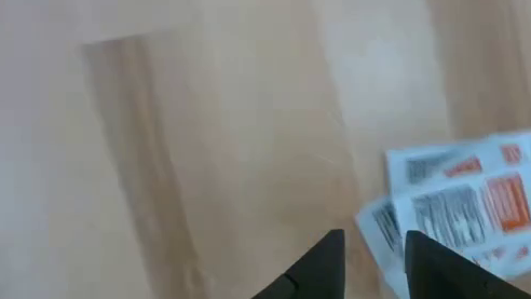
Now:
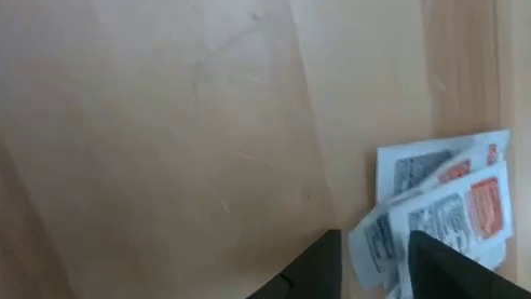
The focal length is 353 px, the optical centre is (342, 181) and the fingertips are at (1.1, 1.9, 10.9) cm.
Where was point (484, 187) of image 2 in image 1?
[503, 183]
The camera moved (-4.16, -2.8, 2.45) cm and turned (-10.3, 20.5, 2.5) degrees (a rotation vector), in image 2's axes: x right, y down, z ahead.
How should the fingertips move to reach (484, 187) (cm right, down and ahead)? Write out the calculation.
Same point in image 1: (503, 183)
Lens distortion: small
Corrected for the turn = (503, 183) rotated by (10.3, -20.5, -2.5) degrees = (366, 117)
Disparity in x = 366 − 484 = -118 px
Pixels from centre = 366 − 342 = 24 px
Depth = (focal length × move right − pixels from centre × move ahead) / disparity = (353 × (-4.16) − 24 × 2.45) / (-118) = (-1468.48 − 58.8) / (-118) = -1527.28 / (-118) = 12.9 cm
Right of the camera = (x − centre x) × depth / focal length = (484 − 342) × 12.9 / 353 = 5.2 cm
Down from the camera = (y − centre y) × depth / focal length = (187 − 181) × 12.9 / 353 = 0.2 cm
Offset = (right, down, depth) − fingertips = (5.2, 0.2, 12.9) − (1.1, 1.9, 10.9) = (4.1, -1.7, 2.0) cm
Is that point where the fingertips would close? no
